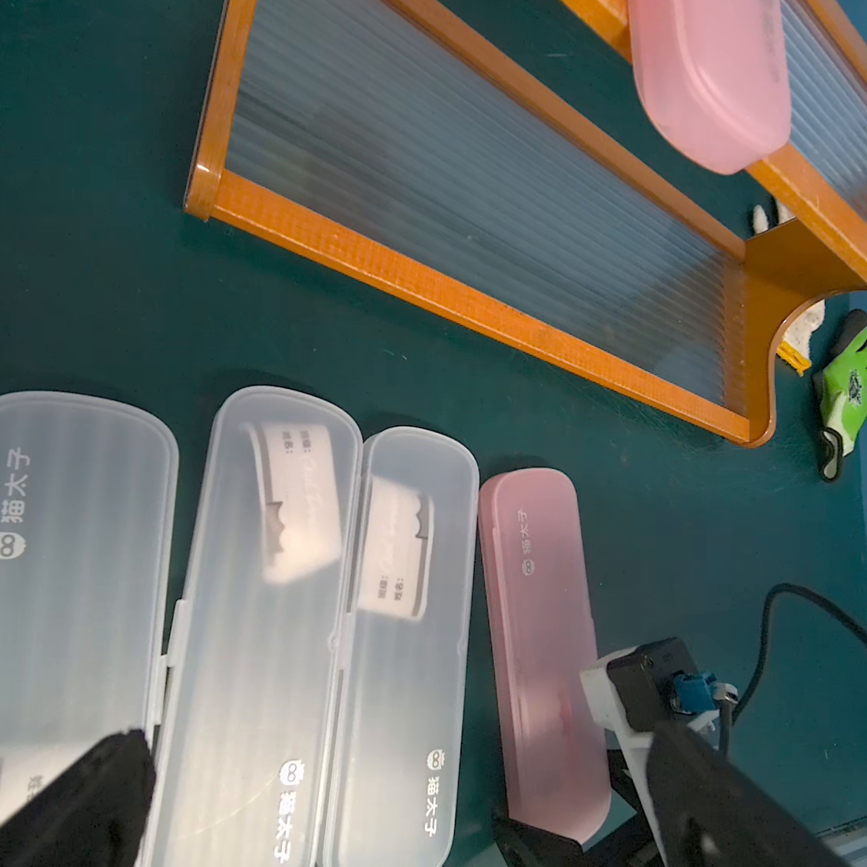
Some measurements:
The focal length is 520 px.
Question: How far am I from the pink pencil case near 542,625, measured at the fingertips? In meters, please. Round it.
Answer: 0.25 meters

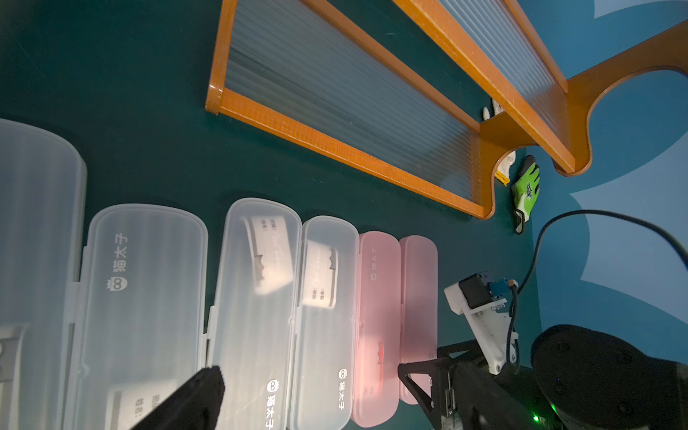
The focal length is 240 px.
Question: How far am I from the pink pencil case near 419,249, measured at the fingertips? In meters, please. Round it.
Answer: 0.29 meters

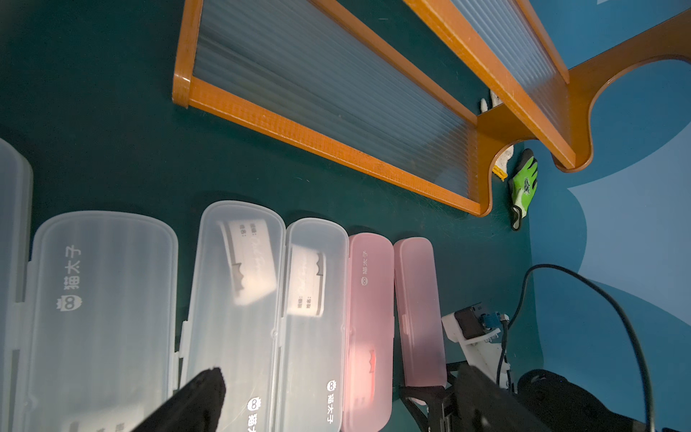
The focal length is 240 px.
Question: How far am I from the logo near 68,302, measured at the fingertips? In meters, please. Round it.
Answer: 0.18 meters

